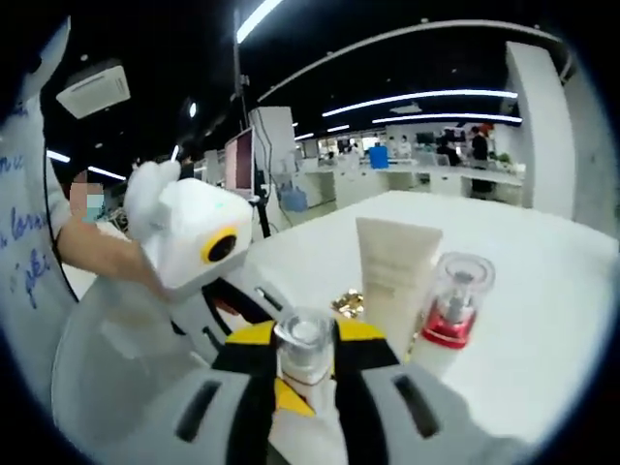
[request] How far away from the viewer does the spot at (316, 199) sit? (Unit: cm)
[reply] 396.5 cm.
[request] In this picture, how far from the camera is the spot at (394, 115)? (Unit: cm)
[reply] 463.3 cm.
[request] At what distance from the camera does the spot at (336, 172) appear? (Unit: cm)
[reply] 303.0 cm.
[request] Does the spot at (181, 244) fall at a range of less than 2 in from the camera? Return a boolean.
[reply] False
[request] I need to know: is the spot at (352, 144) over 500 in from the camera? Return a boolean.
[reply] False
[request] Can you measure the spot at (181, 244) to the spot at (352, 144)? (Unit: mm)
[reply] 5616 mm.
